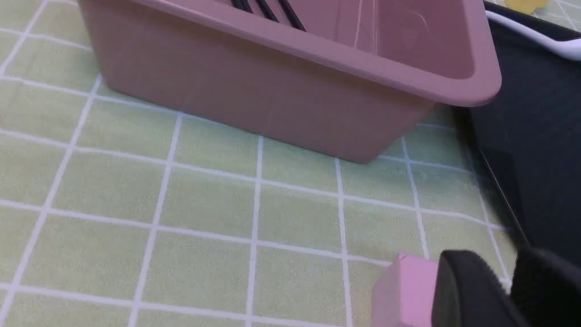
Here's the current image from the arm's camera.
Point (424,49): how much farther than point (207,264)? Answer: 3.0 in
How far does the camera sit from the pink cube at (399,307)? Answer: 8.8 in
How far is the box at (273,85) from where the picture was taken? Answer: 10.4 in
